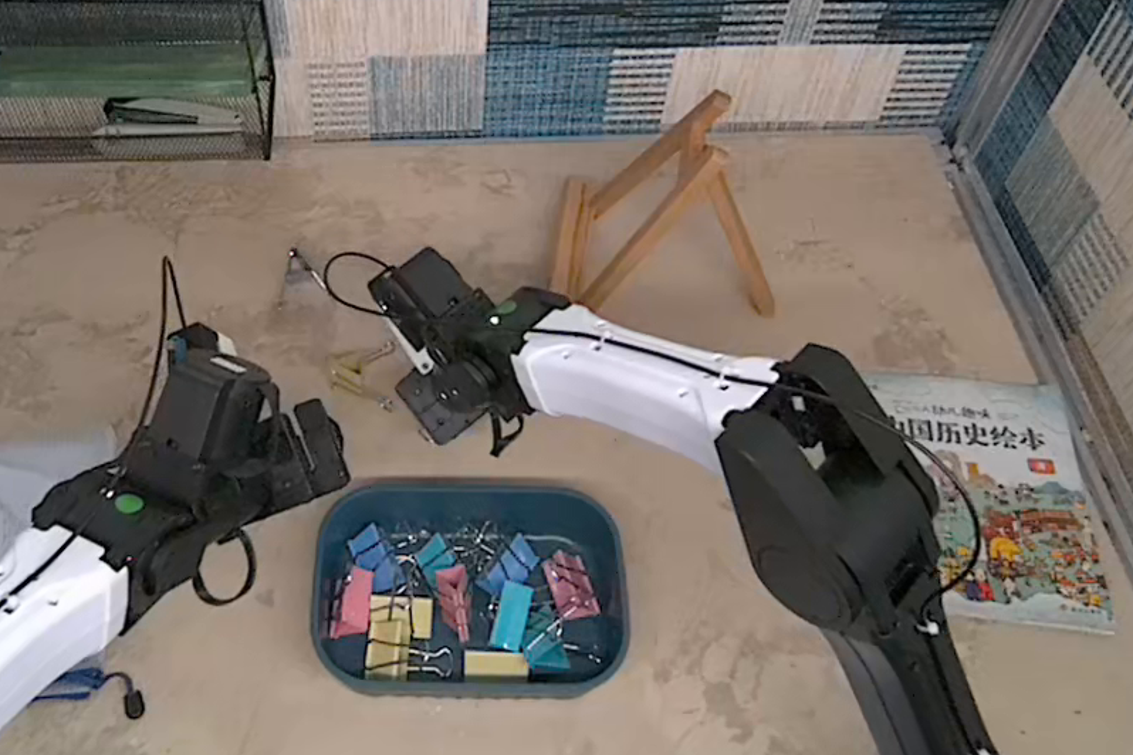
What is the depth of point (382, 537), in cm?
90.7
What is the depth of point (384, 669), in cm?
84.7
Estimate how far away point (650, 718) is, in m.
0.84
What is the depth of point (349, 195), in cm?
119.0
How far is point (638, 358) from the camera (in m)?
0.65
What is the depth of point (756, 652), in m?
0.87
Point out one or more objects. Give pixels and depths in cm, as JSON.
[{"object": "pink binder clip", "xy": [567, 571], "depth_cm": 88.2}]
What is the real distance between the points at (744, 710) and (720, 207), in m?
0.42
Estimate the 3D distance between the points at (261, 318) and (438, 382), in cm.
27.3
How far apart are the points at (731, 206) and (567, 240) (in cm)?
17.0
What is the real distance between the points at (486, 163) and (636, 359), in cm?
59.0
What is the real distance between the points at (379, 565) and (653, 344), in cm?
35.9
